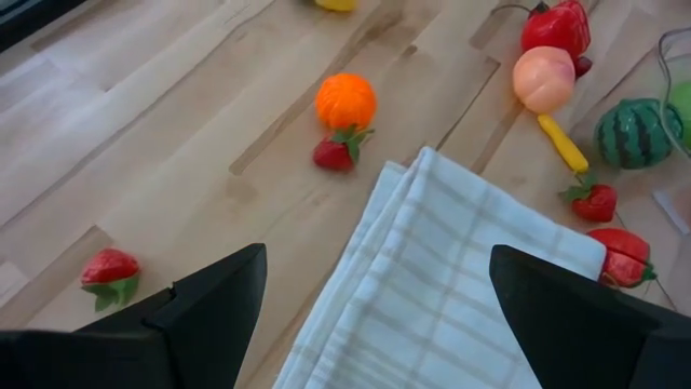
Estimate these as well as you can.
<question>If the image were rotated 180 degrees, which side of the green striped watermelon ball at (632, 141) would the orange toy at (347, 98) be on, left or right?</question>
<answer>right</answer>
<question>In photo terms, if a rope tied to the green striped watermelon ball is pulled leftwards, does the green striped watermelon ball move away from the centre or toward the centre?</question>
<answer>toward the centre</answer>
